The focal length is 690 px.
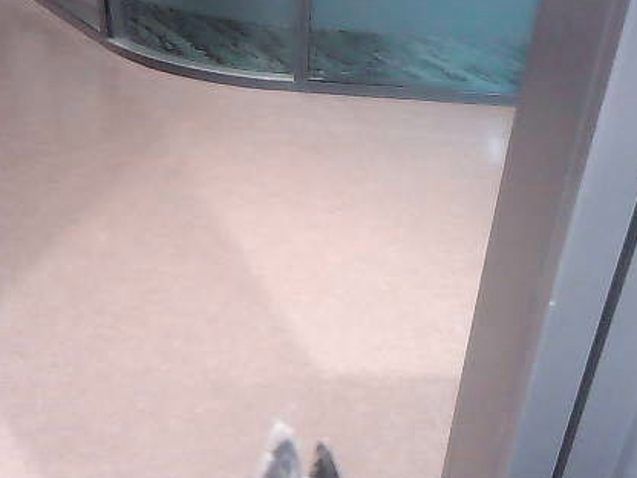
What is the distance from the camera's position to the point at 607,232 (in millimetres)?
256

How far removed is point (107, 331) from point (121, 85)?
129.5 centimetres

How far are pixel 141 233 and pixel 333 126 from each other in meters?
0.849

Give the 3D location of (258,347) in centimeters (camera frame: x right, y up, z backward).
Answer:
(-11.9, -21.4, -141.1)

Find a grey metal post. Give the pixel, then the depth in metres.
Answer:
(553, 255), 0.270 metres

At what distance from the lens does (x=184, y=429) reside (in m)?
1.229

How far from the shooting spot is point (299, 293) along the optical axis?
5.105ft

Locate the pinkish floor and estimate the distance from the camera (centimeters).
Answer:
(170, 285), 154.9 centimeters

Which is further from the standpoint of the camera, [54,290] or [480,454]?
[54,290]

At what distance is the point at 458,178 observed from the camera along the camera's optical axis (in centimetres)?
206.5

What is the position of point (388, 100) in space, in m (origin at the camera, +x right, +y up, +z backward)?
(0.259, 0.517, -2.550)

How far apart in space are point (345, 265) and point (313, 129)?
754 millimetres

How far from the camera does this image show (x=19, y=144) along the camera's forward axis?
2.039 metres

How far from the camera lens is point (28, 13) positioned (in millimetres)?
3025

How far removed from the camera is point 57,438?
3.926 feet

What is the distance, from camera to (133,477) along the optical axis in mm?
1146

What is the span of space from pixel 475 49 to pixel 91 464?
1950 millimetres

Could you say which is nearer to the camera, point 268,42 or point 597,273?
point 597,273

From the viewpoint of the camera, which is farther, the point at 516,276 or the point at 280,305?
the point at 280,305
